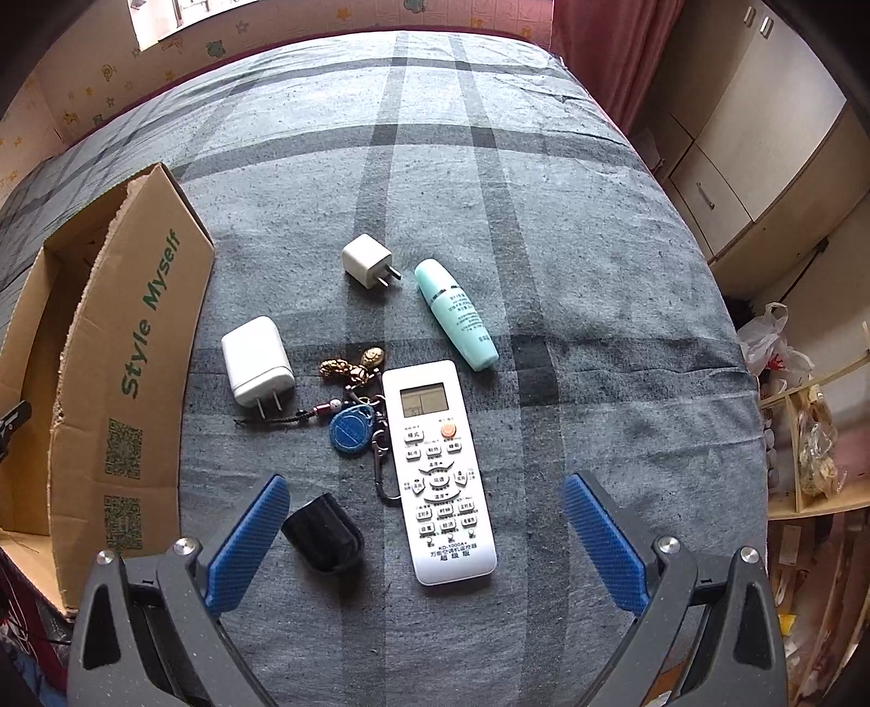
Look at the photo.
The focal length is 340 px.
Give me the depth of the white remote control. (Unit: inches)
6.9 inches
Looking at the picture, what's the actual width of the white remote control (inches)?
1.8 inches
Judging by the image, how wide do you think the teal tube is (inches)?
1.0 inches
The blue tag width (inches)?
1.1 inches
